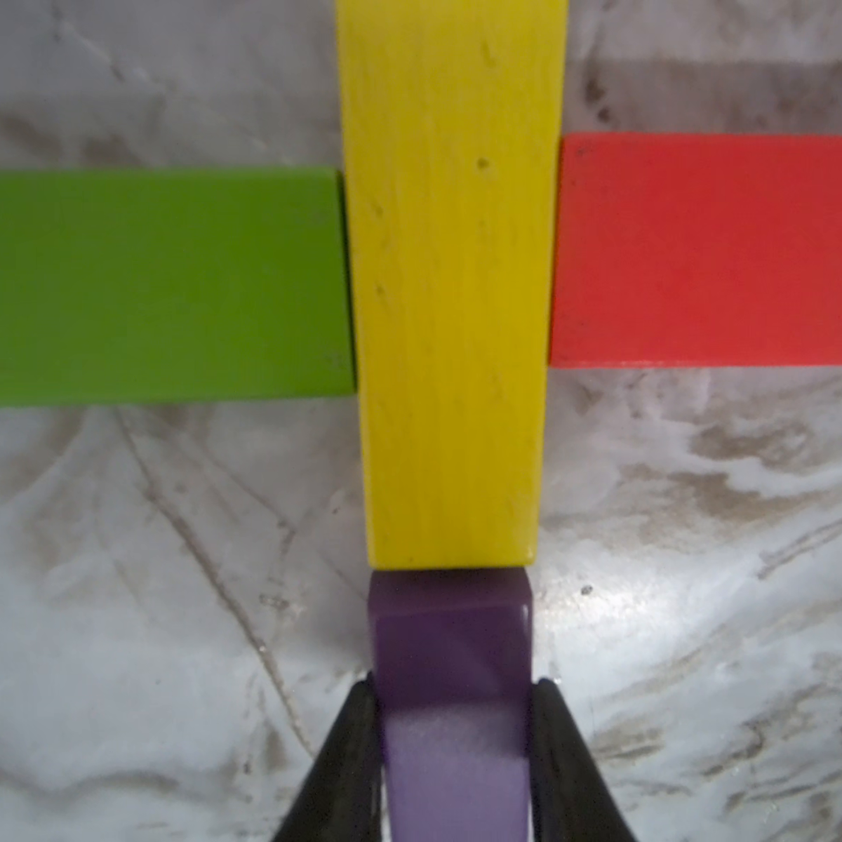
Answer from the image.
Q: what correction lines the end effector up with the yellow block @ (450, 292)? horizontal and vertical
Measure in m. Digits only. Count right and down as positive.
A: -0.001, -0.075
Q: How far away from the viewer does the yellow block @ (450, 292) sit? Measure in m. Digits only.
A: 0.067
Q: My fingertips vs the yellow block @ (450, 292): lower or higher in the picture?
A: lower
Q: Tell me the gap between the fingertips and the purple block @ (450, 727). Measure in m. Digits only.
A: 0.006
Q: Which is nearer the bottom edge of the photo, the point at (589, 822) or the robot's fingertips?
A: the point at (589, 822)
